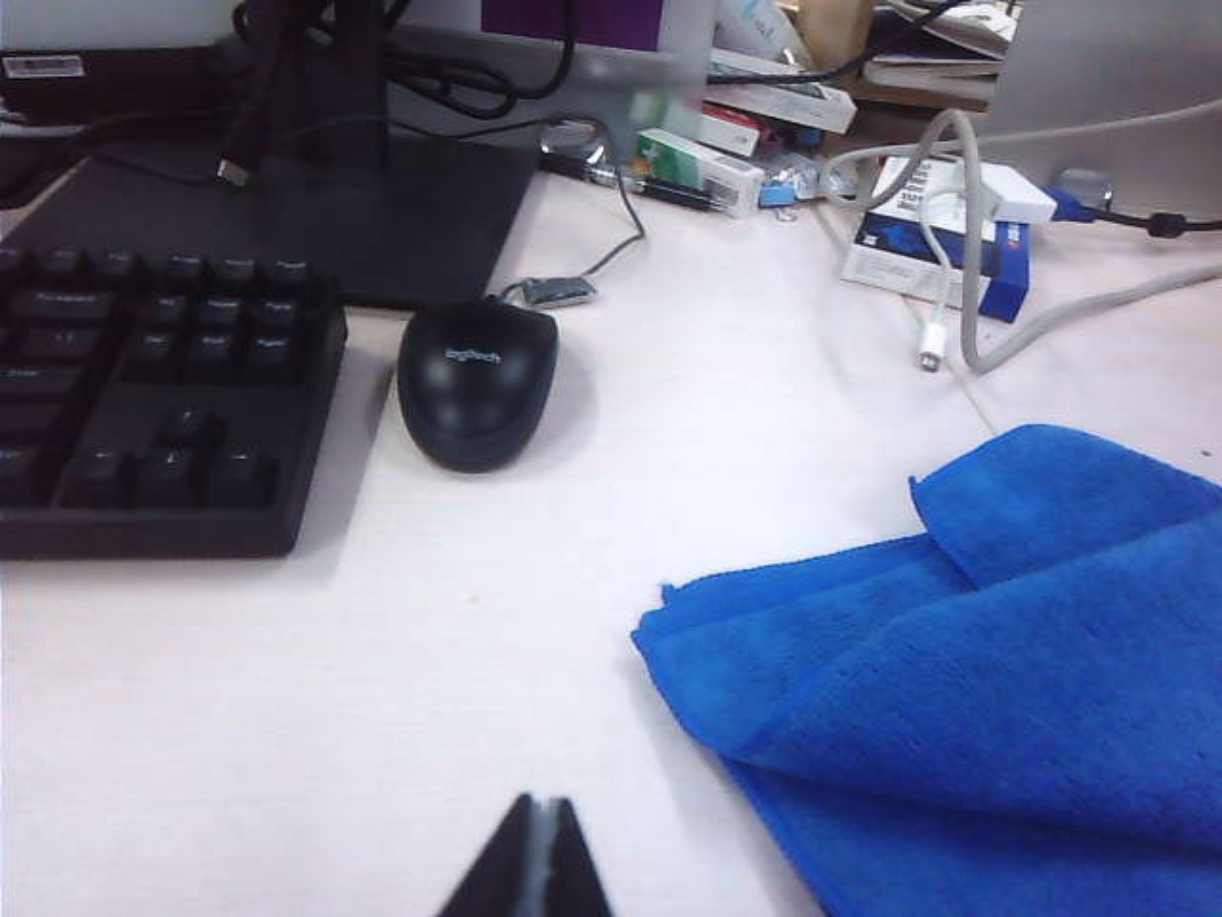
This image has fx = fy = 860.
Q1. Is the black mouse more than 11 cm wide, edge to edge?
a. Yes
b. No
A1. b

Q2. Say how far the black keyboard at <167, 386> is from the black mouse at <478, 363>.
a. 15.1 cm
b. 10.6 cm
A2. b

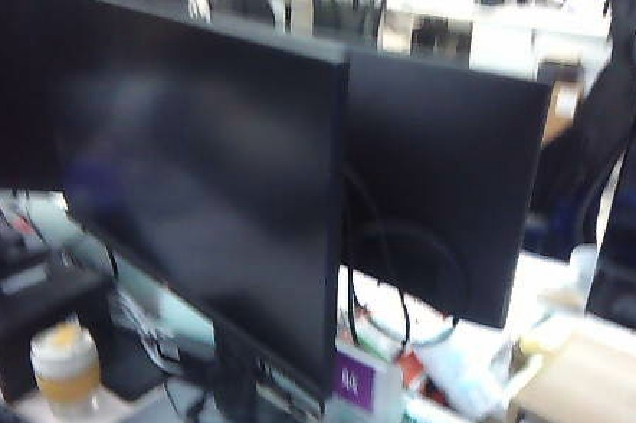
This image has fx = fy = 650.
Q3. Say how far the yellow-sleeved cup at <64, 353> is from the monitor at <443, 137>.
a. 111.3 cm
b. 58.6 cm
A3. b

